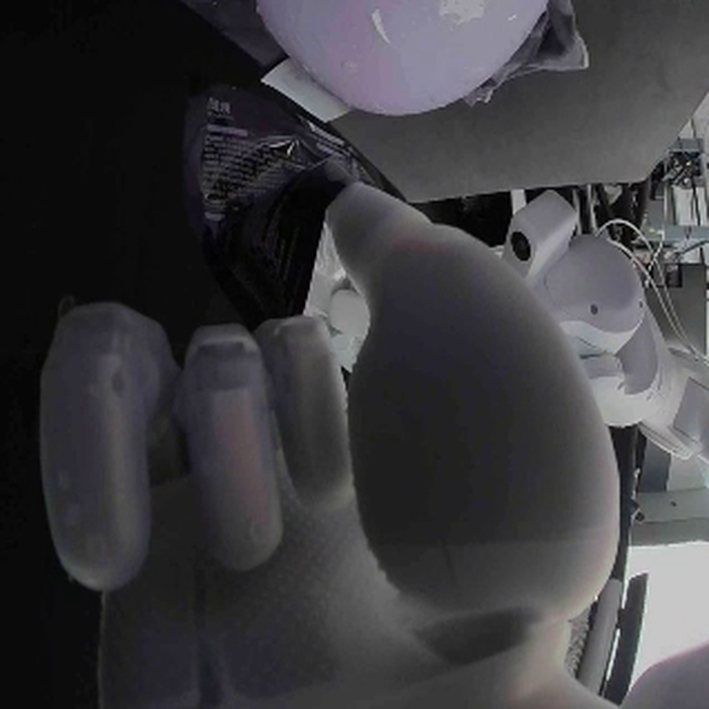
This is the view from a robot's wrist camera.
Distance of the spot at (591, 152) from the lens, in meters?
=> 0.387 m
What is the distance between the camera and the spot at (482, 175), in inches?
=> 21.1 in
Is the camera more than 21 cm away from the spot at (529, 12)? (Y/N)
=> N
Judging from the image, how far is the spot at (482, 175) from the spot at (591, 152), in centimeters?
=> 22.5 cm
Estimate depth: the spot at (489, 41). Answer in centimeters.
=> 9.8 cm
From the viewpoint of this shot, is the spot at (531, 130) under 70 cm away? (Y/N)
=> Y
